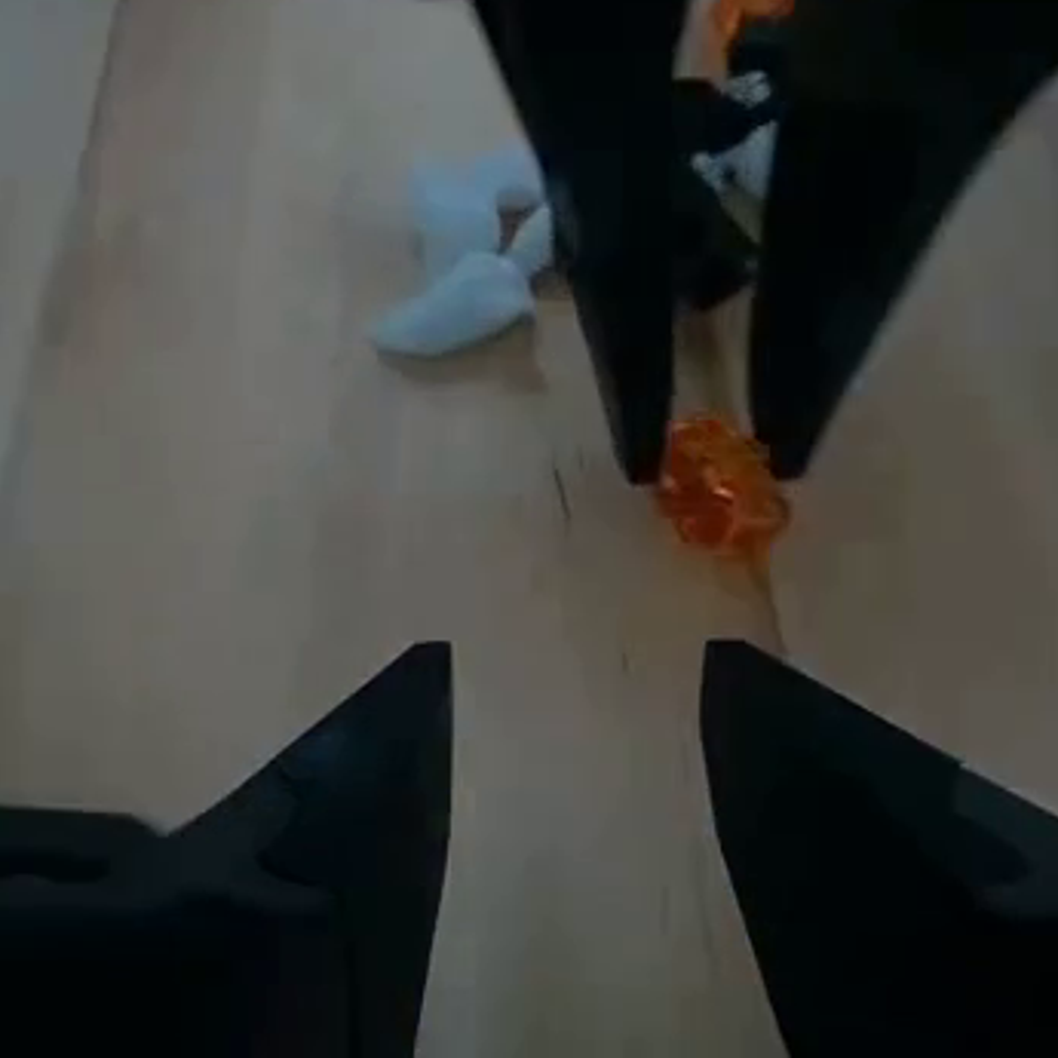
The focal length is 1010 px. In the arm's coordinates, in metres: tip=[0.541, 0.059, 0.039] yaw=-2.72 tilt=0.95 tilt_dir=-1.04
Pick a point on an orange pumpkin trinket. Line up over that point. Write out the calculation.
Orange pumpkin trinket: pixel (725, 492)
Spot straight below the gripper: (598, 799)
Gap right in the picture ~ 0.022 m
Gap up in the picture ~ 0.039 m
Picture right, in the arm's axes = (cos(yaw), sin(yaw)) = (cos(-2.72), sin(-2.72)) = (-0.912, -0.409)
Picture up, in the arm's axes = (-sin(yaw), cos(yaw)) = (0.409, -0.912)
Move = gap right * picture right + gap up * picture up = 0.022 * (-0.912, -0.409) + 0.039 * (0.409, -0.912) = (-0.004, -0.045) m
New position = tip + move = (0.541, 0.059) + (-0.004, -0.045) = (0.537, 0.014) m
Distance to move = sqrt((-0.004)**2 + (-0.045)**2) = 0.045 m
Lined up already (within 0.02 m)? 0.045 >= 0.02, so no
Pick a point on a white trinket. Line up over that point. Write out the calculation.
White trinket: pixel (473, 277)
Spot straight below the gripper: (598, 799)
Gap right in the picture ~ -0.017 m
Gap up in the picture ~ 0.095 m
Picture right, in the arm's axes = (cos(yaw), sin(yaw)) = (cos(-2.72), sin(-2.72)) = (-0.912, -0.409)
Picture up, in the arm's axes = (-sin(yaw), cos(yaw)) = (0.409, -0.912)
Move = gap right * picture right + gap up * picture up = -0.017 * (-0.912, -0.409) + 0.095 * (0.409, -0.912) = (0.054, -0.080) m
New position = tip + move = (0.541, 0.059) + (0.054, -0.080) = (0.595, -0.021) m
Distance to move = sqrt(0.054**2 + (-0.080)**2) = 0.097 m
Lined up already (within 0.02 m)? 0.097 >= 0.02, so no
